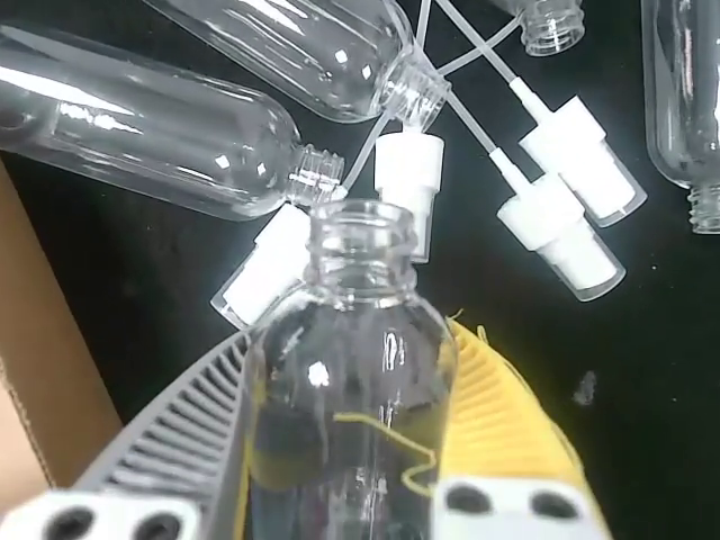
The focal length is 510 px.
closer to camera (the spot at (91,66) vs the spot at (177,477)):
the spot at (177,477)
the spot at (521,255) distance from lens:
18.8 cm
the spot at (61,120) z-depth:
16.7 cm
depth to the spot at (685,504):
17.3 cm
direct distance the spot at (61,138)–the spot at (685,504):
24.4 cm
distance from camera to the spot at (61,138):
17.0 cm
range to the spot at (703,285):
18.4 cm
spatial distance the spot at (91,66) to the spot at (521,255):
16.0 cm
